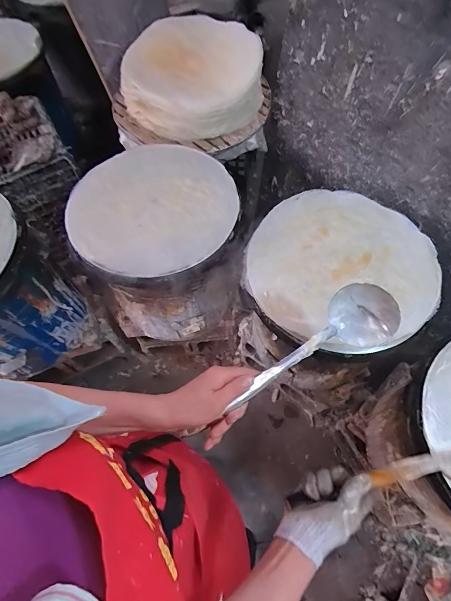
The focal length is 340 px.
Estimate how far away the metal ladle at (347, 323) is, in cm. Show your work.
Endpoints: (226, 407), (399, 327)
Physical span ≈ 27.0 cm
Apparent span = √((399 − 226)² + (407 − 327)²) = 191 px
Depth = focal length × physical span ÷ apparent span = 340 × 27.0 ÷ 191 = 48.1 cm
